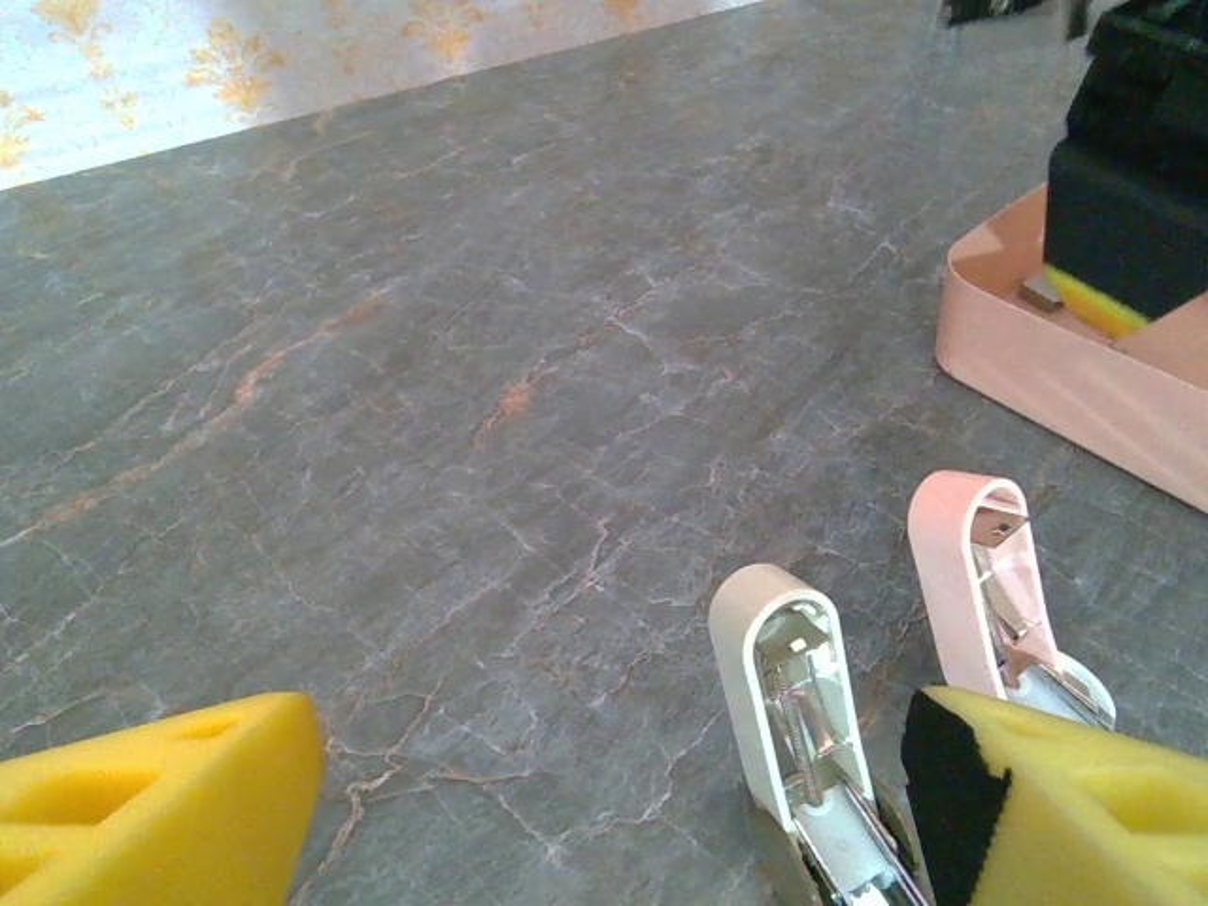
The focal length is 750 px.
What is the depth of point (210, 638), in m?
0.225
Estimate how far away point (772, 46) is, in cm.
54.4
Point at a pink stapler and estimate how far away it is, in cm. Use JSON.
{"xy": [971, 529], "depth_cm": 16.1}
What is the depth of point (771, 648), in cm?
14.3
